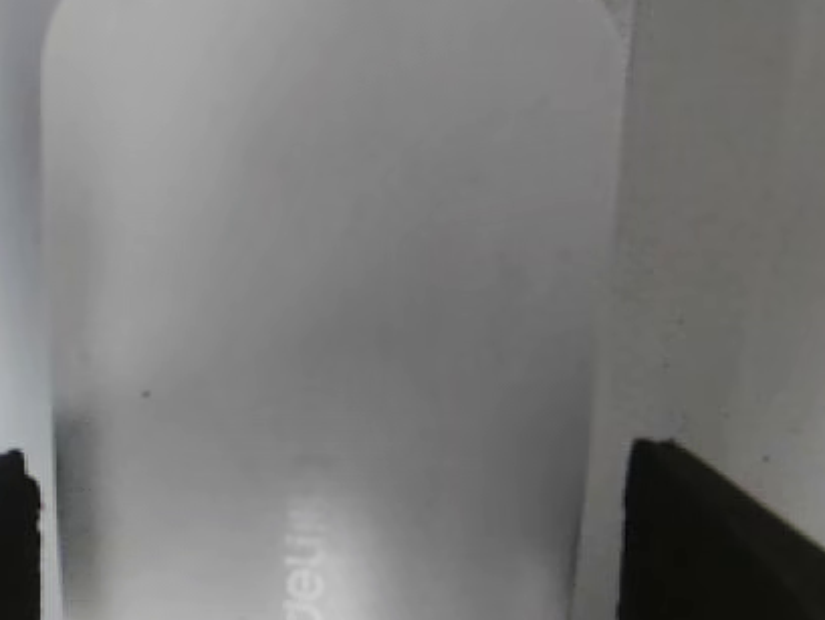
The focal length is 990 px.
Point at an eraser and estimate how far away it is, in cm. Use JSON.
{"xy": [321, 382], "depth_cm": 10.9}
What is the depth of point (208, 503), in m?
0.11
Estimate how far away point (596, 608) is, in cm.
16.6
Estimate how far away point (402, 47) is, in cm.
10.3
